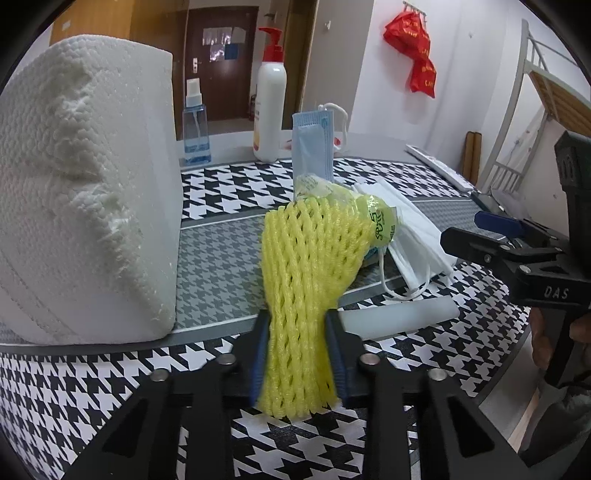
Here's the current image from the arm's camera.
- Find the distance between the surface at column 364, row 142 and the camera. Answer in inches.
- About 17.3 inches.
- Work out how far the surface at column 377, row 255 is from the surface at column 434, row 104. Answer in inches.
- About 70.8 inches.
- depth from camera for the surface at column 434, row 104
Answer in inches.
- About 46.4 inches.
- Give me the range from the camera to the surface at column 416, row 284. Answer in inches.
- About 6.6 inches.
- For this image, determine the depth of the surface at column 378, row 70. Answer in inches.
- About 37.0 inches.
